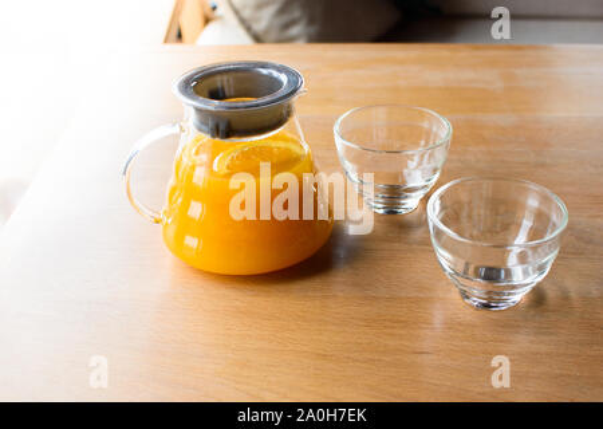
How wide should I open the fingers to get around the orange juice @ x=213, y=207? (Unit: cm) 11.3 cm
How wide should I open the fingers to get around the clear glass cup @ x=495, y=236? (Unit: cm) 9.0 cm
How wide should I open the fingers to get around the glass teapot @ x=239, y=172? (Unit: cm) 14.2 cm
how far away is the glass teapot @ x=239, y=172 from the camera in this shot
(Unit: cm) 65.7 cm
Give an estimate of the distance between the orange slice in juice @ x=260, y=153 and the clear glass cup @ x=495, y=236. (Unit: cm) 17.9 cm
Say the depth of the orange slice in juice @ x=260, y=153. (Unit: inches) 26.5 in
